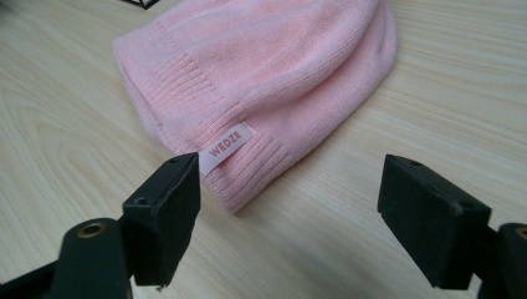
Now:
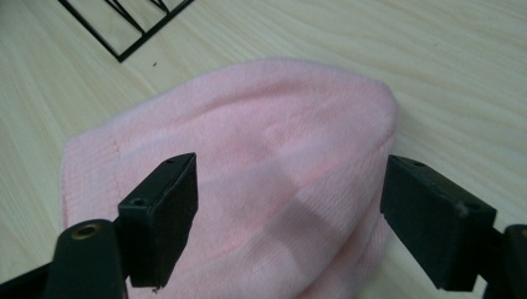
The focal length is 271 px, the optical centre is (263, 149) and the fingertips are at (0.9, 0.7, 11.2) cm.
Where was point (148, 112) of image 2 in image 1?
[191, 3]
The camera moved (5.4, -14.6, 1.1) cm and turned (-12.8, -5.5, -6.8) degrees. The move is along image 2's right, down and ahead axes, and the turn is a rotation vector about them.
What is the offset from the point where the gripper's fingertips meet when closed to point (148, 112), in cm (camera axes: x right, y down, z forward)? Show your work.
Same point in image 1: (191, 3)
Lens distortion: small
Without the rotation = (191, 3) rotated by (12.8, 5.5, 6.8) degrees = (233, -91)
Parallax in y = -91 - 112 = -203 px
Pixels from centre = -91 - 149 = -240 px
Depth = (focal length * move down - pixels from centre * move ahead) / parallax = (271 * (-14.6) - (-240) * 1.1) / (-203) = (-3956.6 - (-264)) / (-203) = -3692.6 / (-203) = 18.2 cm
Right of the camera = (x - centre x) * depth / focal length = (148 - 263) * 18.2 / 271 = -7.7 cm
Down from the camera = (y - centre y) * depth / focal length = (112 - 149) * 18.2 / 271 = -2.5 cm
From the fingertips = (right, down, depth) - fingertips = (-7.7, -2.5, 18.2) - (0.9, 0.7, 11.2) = (-8.6, -3.2, 7.0) cm
Between the fingers? no
